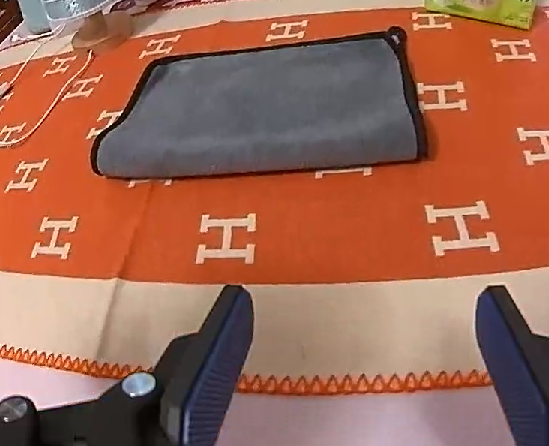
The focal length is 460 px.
### Which has more distance from the camera: the point at 387,354 or the point at 300,282? Use a full sentence.
Measured from the camera, the farther of the point at 300,282 and the point at 387,354 is the point at 300,282.

### Please tell me the depth of the point at 36,104 as seen from the camera. Use a full sentence.
Looking through the camera, the point at 36,104 is about 21.5 inches away.

### Compare the point at 157,203 with the point at 69,32: which one is closer to the camera? Use a full sentence.
Measured from the camera, the closer of the point at 157,203 and the point at 69,32 is the point at 157,203.

### Need depth of the point at 157,215 from the camera. Use a full sentence.
From the lens, the point at 157,215 is about 14.9 inches away.

### How far from the camera would you say the point at 22,243 is? Use a full sentence.
From the lens, the point at 22,243 is about 15.6 inches away.

### I want to know how far the point at 157,203 is from the point at 22,243. Use a full sentence.
distance from the point at 157,203 to the point at 22,243 is roughly 5.9 inches

